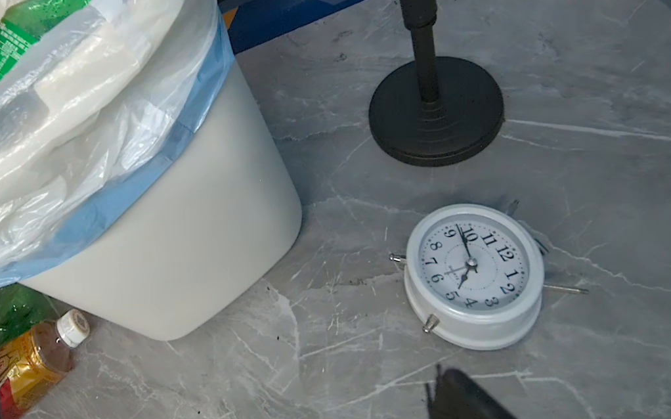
What distance is pixel <526, 401> from the camera at (inches)? -> ~14 inches
Say the depth of pixel <285, 177>. Give it in inches. -> ~15 inches
What's the z-distance of pixel <163, 175> from the camera (inches)? -> ~9 inches
How far is pixel <163, 175> to pixel <642, 220> (inches)? -> ~13 inches
Estimate the camera's range to pixel <642, 220>. Give it in inches. -> ~15 inches
Tell me how far into the scene pixel <178, 49> sits, measured from the camera. Give it in inches. -> ~8 inches
